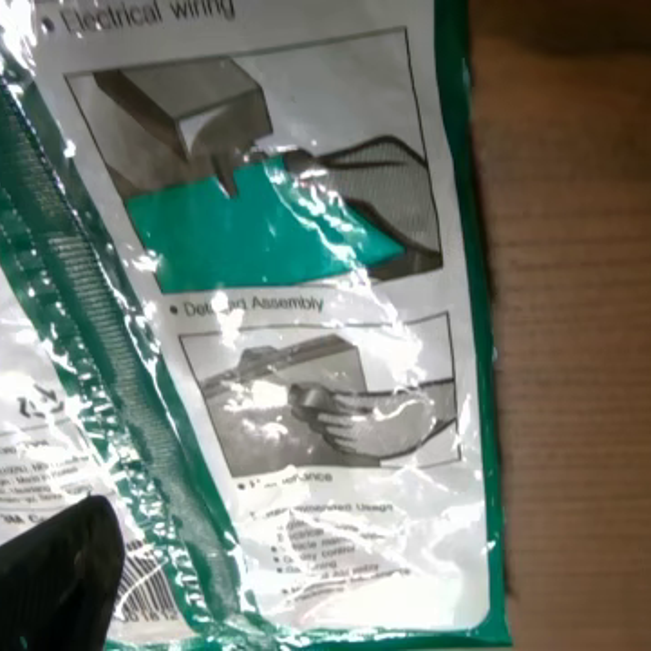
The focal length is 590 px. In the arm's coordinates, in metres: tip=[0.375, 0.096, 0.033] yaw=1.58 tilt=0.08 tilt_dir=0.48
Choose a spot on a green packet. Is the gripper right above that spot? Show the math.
Green packet: at (160, 324)
Going straight down, the gripper lands at: (396, 423)
Offset right in the image ~ -0.043 m
Offset up in the image ~ 0.024 m
Image right, in the arm's axes = (cos(yaw), sin(yaw)) = (cos(1.58), sin(1.58)) = (-0.009, 1.000)
Image up, in the arm's axes = (-sin(yaw), cos(yaw)) = (-1.000, -0.009)
Move = offset right * image right + offset up * image up = -0.043 * (-0.009, 1.000) + 0.024 * (-1.000, -0.009) = (-0.024, -0.043) m
New position = tip + move = (0.375, 0.096) + (-0.024, -0.043) = (0.351, 0.053) m
Length of the move = sqrt((-0.024)**2 + (-0.043)**2) = 0.049 m
Lined up (within 0.02 m)? 0.049 >= 0.02, so no
